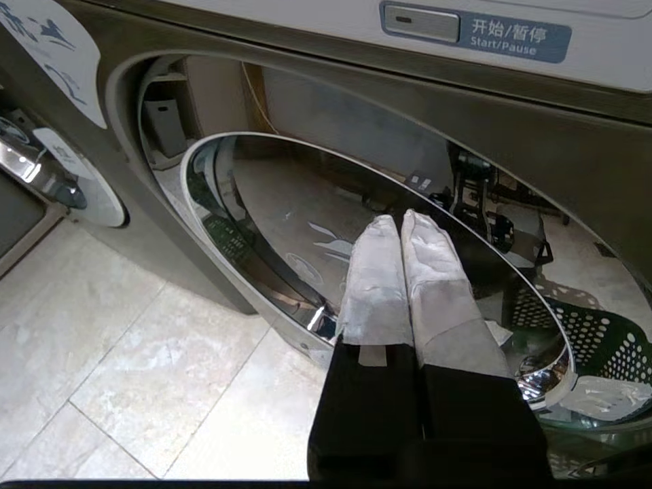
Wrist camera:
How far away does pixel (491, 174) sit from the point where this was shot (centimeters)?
21.7 cm

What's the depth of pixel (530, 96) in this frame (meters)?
0.154 m

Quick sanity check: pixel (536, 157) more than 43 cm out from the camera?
no

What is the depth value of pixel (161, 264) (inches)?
42.4 in

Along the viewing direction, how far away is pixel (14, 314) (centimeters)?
132.4 cm

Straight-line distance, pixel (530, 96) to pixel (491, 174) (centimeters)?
6.6 cm

